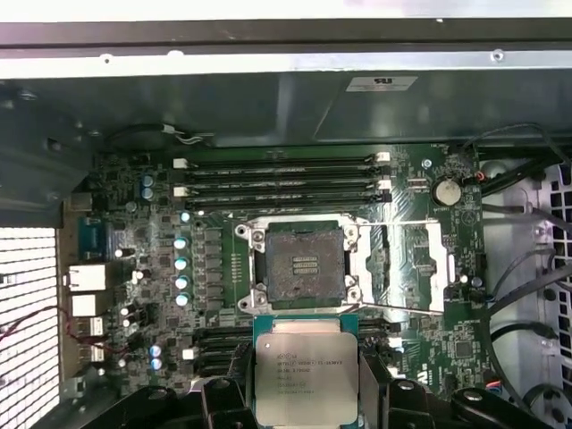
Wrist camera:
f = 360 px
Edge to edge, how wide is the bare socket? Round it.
Approx. 2 inches
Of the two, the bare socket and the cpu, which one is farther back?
The bare socket
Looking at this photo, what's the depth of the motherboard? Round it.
Approx. 10 inches
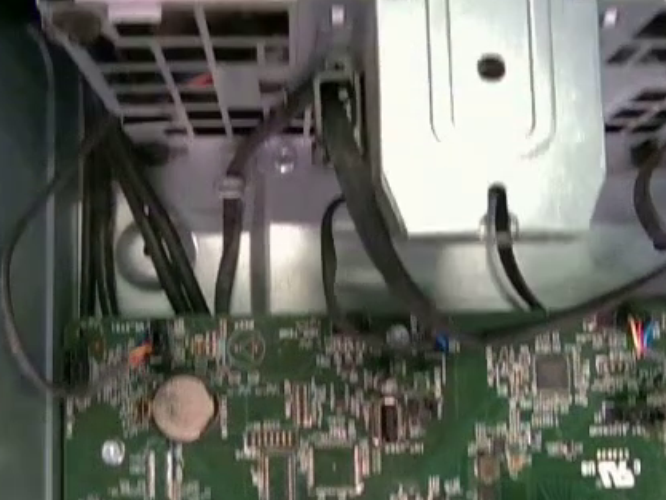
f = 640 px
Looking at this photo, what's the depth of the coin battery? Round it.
Approx. 8 inches
